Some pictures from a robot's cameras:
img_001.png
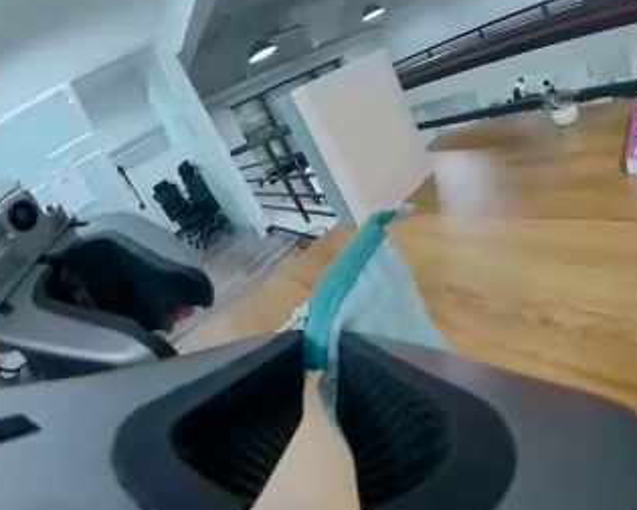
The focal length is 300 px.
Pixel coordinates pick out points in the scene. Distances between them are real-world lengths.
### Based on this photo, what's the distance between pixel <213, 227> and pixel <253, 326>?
3.81 metres

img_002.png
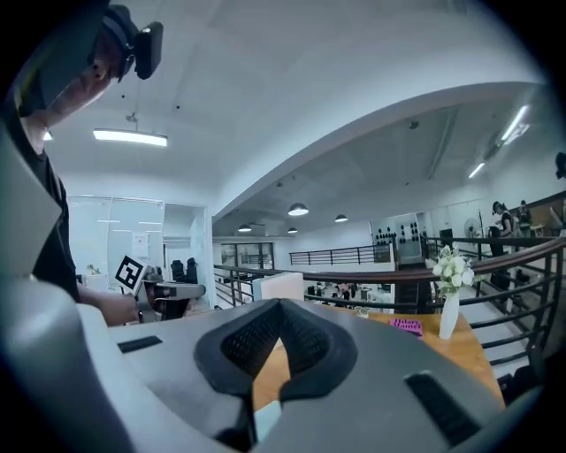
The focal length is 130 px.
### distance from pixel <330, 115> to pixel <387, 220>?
5.68 metres

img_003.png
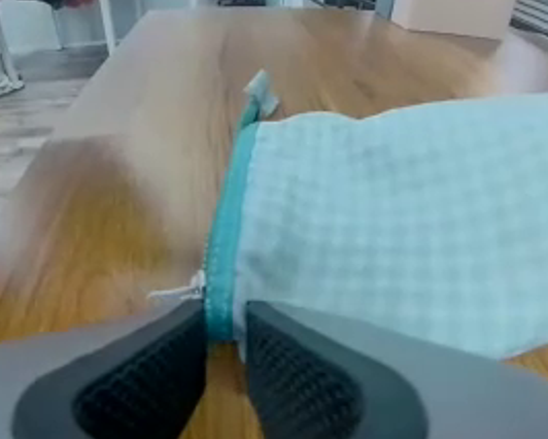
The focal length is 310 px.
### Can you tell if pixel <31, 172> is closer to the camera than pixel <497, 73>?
Yes

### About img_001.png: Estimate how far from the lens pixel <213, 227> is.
4.09 metres

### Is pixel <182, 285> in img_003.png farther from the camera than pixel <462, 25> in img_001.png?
No

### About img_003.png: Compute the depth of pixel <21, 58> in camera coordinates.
2.14 metres

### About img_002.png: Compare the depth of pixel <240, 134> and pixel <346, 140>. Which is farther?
Pixel <240, 134>

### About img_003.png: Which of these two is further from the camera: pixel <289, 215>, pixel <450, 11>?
Pixel <450, 11>

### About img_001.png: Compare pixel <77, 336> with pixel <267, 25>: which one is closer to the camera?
Pixel <77, 336>

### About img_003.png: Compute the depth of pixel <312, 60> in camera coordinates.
0.31 metres

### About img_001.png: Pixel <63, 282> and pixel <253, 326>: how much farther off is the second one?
0.40 metres

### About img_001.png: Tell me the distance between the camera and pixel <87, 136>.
2.34 metres

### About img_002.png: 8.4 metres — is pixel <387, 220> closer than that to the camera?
Yes

